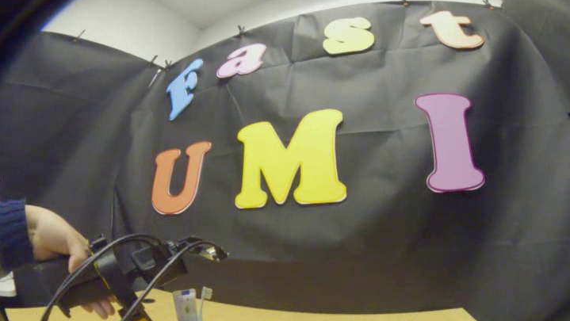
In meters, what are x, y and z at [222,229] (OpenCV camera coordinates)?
(-0.211, 0.241, 0.783)

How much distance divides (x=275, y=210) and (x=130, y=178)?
80.8 centimetres

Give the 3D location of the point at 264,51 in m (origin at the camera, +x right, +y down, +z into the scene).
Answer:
(-0.117, -0.550, 1.039)

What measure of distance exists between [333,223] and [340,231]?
31 millimetres

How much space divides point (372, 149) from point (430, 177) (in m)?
0.17

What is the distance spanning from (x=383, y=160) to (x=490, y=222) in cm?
33.5

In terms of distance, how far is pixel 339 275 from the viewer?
59.4 cm

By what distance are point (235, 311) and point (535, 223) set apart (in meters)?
0.90

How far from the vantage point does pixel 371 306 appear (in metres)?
0.54

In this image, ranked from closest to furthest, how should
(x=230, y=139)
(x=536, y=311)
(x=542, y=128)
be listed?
(x=536, y=311) < (x=542, y=128) < (x=230, y=139)

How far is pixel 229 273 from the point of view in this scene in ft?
2.36

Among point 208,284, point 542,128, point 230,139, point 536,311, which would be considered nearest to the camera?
point 536,311

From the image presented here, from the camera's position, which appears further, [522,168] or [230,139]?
[230,139]

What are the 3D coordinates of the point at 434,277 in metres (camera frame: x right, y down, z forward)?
(0.371, 0.327, 0.490)

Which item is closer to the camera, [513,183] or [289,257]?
[513,183]

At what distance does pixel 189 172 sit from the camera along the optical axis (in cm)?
94.7

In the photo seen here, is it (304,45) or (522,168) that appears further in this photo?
(304,45)

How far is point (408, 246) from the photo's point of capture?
53.7 centimetres

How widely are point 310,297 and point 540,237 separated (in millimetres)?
673

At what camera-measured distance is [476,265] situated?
44.2 centimetres

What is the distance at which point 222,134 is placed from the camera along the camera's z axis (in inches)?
36.96

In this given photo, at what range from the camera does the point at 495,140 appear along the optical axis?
1.622 ft

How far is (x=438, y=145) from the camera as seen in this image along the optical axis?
54.9 cm
